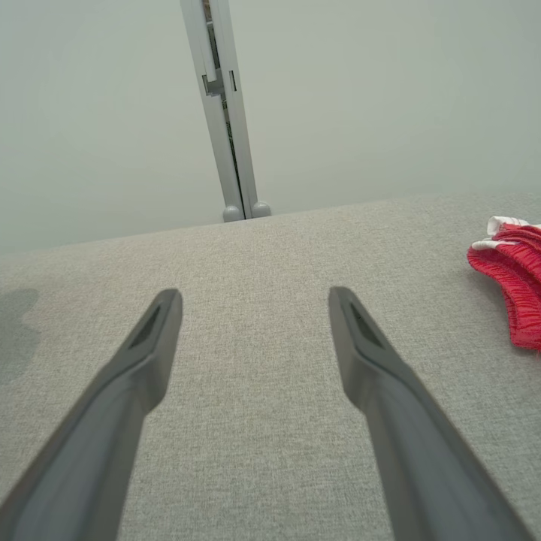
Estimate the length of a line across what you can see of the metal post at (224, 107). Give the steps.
Actual size ≈ 7.7 cm
Opposite edges: (204, 112), (243, 104)
Apparent size = sqrt((243 - 204)^2 + (112 - 104)^2) = 40 px
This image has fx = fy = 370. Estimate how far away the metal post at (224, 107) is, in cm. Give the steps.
Distance = focal length * actual size / apparent size = 370 * 7.7 / 40 = 71.2 cm
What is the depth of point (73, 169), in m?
0.79
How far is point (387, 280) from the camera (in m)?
0.31
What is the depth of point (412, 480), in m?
0.06
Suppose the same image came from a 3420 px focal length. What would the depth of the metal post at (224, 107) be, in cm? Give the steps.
Distance = focal length * actual size / apparent size = 3420 * 7.7 / 40 = 658.4 cm
